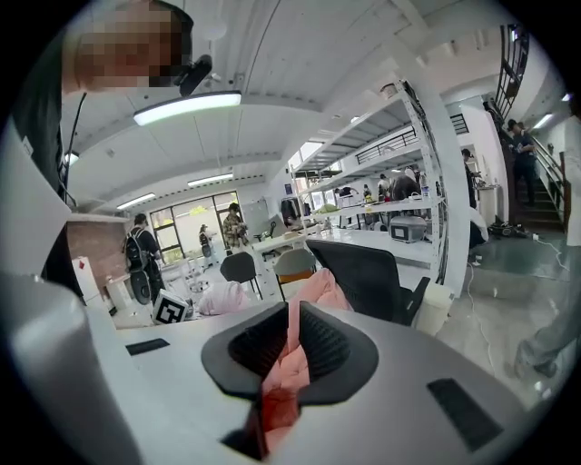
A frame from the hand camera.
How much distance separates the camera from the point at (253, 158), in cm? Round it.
~370 cm

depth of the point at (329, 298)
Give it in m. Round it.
~0.42 m

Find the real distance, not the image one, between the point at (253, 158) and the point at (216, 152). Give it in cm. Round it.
~113 cm

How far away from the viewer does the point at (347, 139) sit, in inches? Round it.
~59 in

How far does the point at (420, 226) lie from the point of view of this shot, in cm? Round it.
~112 cm

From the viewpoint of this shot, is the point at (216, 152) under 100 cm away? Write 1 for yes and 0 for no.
0

